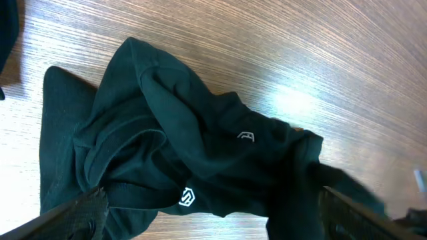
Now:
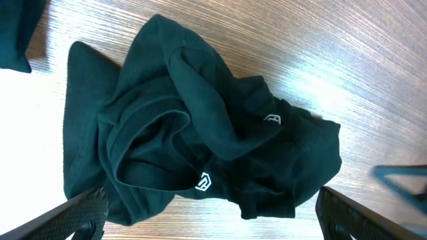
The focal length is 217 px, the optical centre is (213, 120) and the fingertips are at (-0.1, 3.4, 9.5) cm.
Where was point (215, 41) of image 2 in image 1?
[191, 60]
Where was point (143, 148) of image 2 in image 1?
[123, 168]
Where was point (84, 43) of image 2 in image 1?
[60, 68]
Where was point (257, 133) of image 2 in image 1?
[229, 150]
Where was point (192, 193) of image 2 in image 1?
[176, 209]
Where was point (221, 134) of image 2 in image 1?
[192, 152]
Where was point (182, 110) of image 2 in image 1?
[157, 129]
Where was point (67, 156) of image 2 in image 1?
[43, 181]
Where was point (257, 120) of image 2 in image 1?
[230, 137]
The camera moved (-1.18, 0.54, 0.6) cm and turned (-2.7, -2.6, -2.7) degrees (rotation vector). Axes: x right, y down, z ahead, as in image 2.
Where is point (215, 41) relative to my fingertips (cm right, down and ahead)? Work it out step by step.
Match in image 1: (191, 60)
Lens distortion: small
Without the rotation = (191, 60) rotated by (2.7, 2.6, 2.7) degrees = (204, 48)
Shift in x = 204 − 215 = -11 px
Pixels from centre = 204 − 213 = -9 px
Depth = (focal length × move right − pixels from centre × move ahead) ÷ shift = (217 × (-1.18) − (-9) × 0.6) ÷ (-11) = (-256.06 − (-5.4)) ÷ (-11) = -250.66 ÷ (-11) = 22.8 cm
Right of the camera = (x − centre x) × depth ÷ focal length = (215 − 213) × 22.8 ÷ 217 = 0.2 cm
Down from the camera = (y − centre y) × depth ÷ focal length = (41 − 120) × 22.8 ÷ 217 = -8.3 cm
Offset = (right, down, depth) − fingertips = (0.2, -8.3, 22.8) − (-0.1, 3.4, 9.5) = (0.3, -11.7, 13.3) cm
Would closing now pinch that exact spot? no
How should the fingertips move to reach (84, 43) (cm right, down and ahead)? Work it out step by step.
Match in image 1: (60, 68)
Lens distortion: small
Without the rotation = (60, 68) rotated by (2.7, 2.6, 2.7) degrees = (75, 52)
Shift in x = 75 − 84 = -9 px, too small to triangulate
Depth ≈ 18.9 cm
Right of the camera ≈ -11.4 cm
Down from the camera ≈ -6.8 cm
Offset = (right, down, depth) − fingertips = (-11.4, -6.8, 18.9) − (-0.1, 3.4, 9.5) = (-11.3, -10.2, 9.4) cm
Would closing now pinch that exact spot? no
